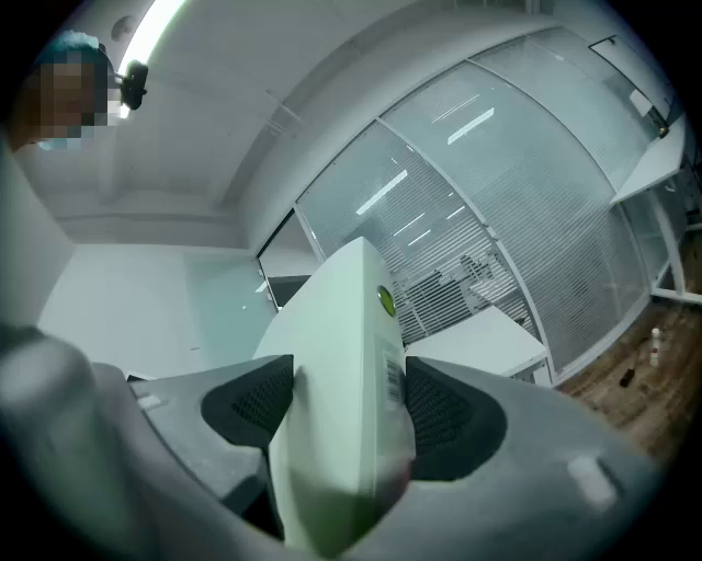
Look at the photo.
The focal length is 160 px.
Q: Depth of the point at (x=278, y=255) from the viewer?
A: around 1.76 metres
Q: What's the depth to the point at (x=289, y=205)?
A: around 1.47 metres
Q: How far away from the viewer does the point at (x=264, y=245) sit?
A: around 1.77 metres
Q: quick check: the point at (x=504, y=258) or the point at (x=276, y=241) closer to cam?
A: the point at (x=504, y=258)
